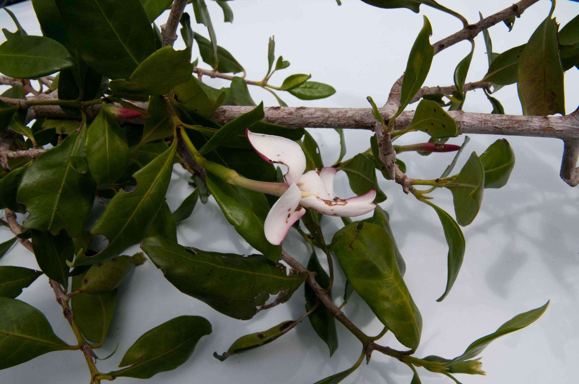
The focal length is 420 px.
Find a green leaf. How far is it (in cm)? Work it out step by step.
Location: (222, 276)
Edges: (141, 247), (291, 295)
Apparent span = √((291 − 141)² + (295 − 247)²) = 157 px
Real span ≈ 8.9 cm
Distance from the camera = focal length × real span / apparent span = 420 × 8.9 / 157 = 23.8 cm
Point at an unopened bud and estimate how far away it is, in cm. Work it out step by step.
Location: (120, 111)
Edges: (102, 107), (139, 115)
Apparent span = √((139 − 102)² + (115 − 107)²) = 38 px
Real span ≈ 2.2 cm
Distance from the camera = focal length × real span / apparent span = 420 × 2.2 / 38 = 24.3 cm
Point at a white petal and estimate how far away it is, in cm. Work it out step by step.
Location: (337, 206)
Edges: (299, 203), (375, 207)
Apparent span = √((375 − 299)² + (207 − 203)²) = 76 px
Real span ≈ 3.5 cm
Distance from the camera = focal length × real span / apparent span = 420 × 3.5 / 76 = 19.3 cm
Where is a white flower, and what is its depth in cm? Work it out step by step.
Location: (302, 187)
Edges: (245, 134), (359, 215)
Apparent span = √((359 − 245)² + (215 − 134)²) = 140 px
Real span ≈ 6.5 cm
Distance from the camera = focal length × real span / apparent span = 420 × 6.5 / 140 = 19.5 cm
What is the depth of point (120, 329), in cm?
32.6
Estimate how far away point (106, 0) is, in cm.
20.1
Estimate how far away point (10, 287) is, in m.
0.287
